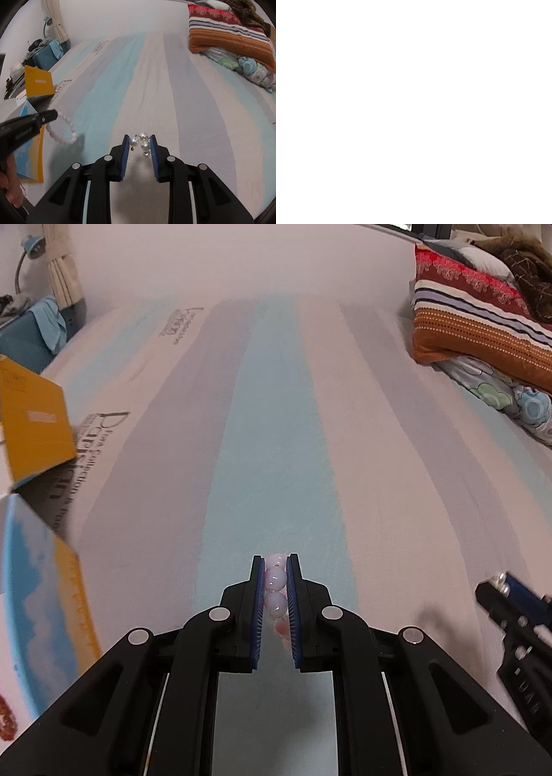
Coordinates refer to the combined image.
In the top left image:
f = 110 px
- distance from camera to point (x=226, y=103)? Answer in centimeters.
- Maybe 27.8 cm.
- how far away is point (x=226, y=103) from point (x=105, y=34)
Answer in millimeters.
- ~1157 mm
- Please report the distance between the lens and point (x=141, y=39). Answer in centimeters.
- Close to 72.9 cm.
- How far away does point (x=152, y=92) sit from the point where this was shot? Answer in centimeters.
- Looks like 32.9 cm.
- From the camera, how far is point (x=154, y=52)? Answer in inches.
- Point (x=154, y=52) sits about 22.3 in away.
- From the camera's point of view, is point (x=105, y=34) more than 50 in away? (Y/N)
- N
